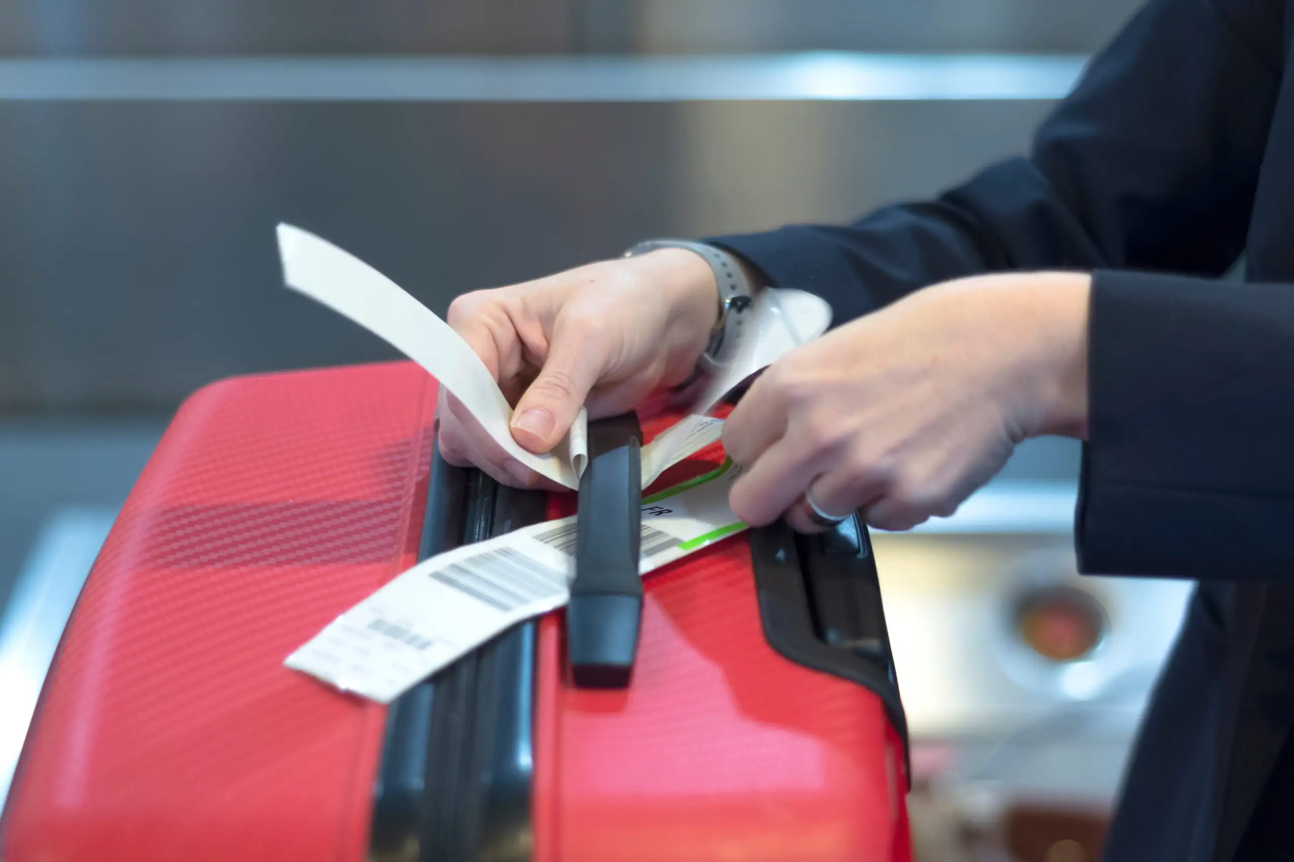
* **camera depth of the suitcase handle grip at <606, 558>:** 0.823 m
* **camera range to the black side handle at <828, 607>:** 0.844 m
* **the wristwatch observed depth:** 1.004 m
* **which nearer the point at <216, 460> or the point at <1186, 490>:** the point at <1186, 490>
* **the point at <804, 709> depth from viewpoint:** 0.776 m
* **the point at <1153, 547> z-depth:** 0.811 m
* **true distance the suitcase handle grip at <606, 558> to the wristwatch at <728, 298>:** 0.235 m
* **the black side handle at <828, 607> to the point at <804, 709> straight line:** 0.080 m
